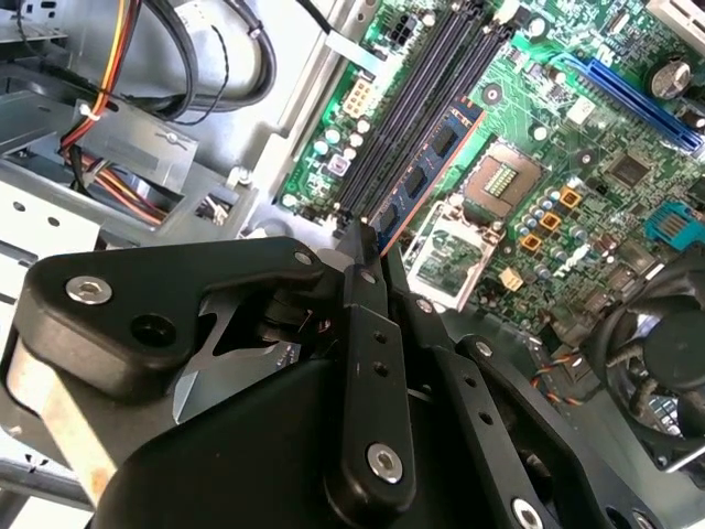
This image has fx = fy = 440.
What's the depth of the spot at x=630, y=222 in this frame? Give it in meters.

0.294 m

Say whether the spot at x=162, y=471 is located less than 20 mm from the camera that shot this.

no

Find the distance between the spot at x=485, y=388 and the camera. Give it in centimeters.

9.1 cm

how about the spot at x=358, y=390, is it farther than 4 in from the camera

no

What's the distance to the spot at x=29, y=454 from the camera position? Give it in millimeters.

185 mm

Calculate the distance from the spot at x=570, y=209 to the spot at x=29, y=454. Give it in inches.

12.7 in

